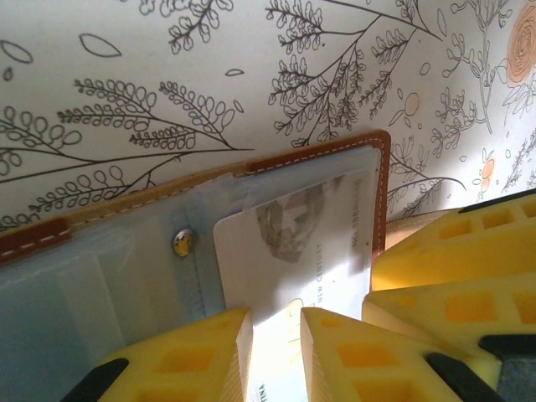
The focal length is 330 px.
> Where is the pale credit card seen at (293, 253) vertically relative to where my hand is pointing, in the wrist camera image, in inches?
up by 0.7 inches
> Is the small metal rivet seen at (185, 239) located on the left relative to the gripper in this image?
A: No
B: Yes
B: Yes
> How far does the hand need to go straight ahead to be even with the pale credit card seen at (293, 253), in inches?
0.4 inches
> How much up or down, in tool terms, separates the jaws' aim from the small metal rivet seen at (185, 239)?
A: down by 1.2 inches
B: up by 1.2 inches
B: up by 1.2 inches
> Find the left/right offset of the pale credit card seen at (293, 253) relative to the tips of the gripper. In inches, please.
right by 0.2 inches
